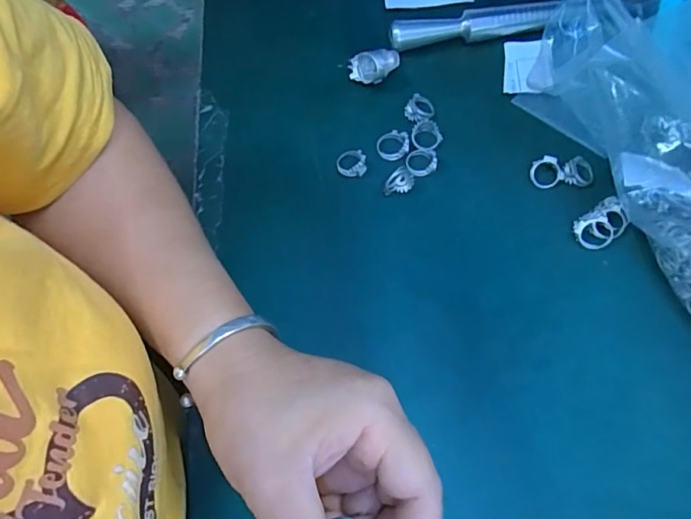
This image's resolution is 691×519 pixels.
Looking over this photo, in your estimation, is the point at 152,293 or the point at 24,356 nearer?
the point at 24,356

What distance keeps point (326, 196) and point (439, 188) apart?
0.266 ft

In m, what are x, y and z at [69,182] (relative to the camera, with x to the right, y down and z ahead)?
(-0.130, -0.037, 0.231)

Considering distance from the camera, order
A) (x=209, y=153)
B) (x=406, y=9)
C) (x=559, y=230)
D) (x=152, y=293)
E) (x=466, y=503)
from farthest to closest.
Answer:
(x=406, y=9), (x=209, y=153), (x=559, y=230), (x=466, y=503), (x=152, y=293)

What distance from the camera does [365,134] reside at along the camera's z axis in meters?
0.36

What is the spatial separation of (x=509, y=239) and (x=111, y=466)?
263 millimetres

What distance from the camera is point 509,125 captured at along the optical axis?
0.36 metres

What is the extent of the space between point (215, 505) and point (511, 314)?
0.21 m

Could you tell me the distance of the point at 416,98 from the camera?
36.6 centimetres

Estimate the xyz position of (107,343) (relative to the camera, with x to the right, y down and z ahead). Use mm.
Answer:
(-94, 33, 194)

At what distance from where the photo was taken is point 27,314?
0.16 metres

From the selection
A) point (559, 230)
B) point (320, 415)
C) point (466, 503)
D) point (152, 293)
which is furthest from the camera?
point (559, 230)

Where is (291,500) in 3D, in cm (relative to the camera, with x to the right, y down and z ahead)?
(-1.9, 8.4, 17.0)

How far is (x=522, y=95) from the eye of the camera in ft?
1.22

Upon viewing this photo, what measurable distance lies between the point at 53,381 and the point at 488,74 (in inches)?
13.87

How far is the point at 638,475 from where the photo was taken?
0.28 m

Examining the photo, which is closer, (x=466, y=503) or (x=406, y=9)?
(x=466, y=503)

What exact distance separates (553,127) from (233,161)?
0.24m

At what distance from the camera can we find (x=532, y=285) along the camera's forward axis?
31.7cm

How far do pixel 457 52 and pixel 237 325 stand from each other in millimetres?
298

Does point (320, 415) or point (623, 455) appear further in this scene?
point (623, 455)

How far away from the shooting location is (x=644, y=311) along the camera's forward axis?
12.18 inches

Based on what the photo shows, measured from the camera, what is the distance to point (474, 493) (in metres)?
0.27
